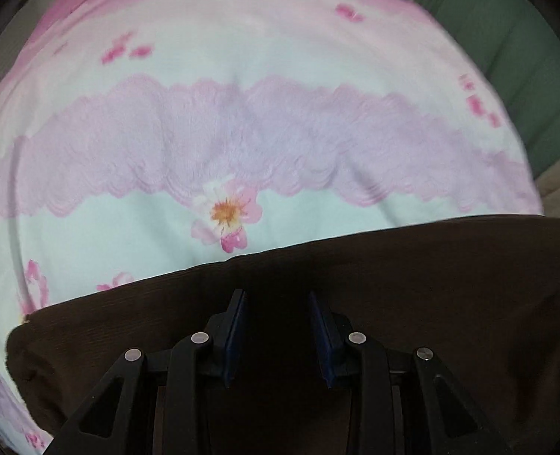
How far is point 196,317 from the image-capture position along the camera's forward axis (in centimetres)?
13.5

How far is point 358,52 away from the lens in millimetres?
224

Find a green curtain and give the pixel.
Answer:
(522,59)

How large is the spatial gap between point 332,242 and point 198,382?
130mm

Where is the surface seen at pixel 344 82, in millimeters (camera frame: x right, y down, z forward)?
(70, -159, 208)

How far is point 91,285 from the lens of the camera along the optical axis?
137 millimetres

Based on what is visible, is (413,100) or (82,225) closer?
(82,225)

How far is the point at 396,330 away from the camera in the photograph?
15.0cm

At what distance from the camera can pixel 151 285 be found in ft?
0.453

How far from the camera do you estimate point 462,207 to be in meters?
0.207

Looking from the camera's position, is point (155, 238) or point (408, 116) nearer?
point (155, 238)

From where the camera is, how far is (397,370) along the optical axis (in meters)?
0.062

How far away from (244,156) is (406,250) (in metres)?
0.156

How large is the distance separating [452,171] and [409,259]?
14.0cm

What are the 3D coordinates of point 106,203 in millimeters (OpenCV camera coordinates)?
(-146, -22, 153)

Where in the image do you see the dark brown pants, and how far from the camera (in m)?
(430, 301), 0.164 m

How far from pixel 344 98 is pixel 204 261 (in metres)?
0.203

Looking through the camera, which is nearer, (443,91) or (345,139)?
(345,139)

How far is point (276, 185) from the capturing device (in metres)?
0.180
